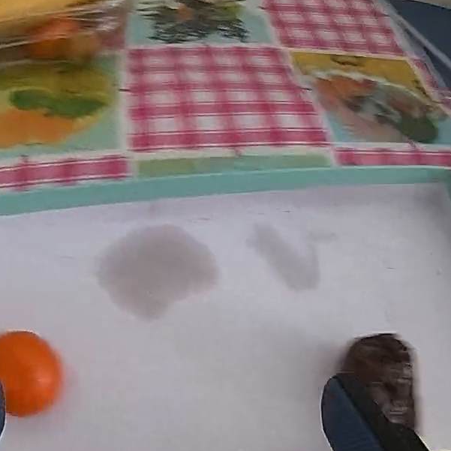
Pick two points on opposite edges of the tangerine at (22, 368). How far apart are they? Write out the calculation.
True size: about 3.8 cm
Edges: (0, 334), (50, 410)
Size in pixels = sqrt((50 - 0)^2 + (410 - 334)^2) = 91 px
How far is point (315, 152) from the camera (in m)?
0.264
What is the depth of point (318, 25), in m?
0.356
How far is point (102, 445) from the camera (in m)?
0.186
